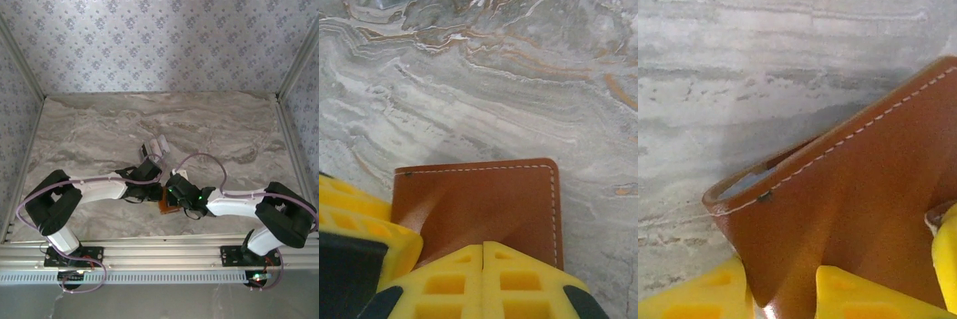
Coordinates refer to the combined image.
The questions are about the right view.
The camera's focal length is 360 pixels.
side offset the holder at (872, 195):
0.02 metres to the right.
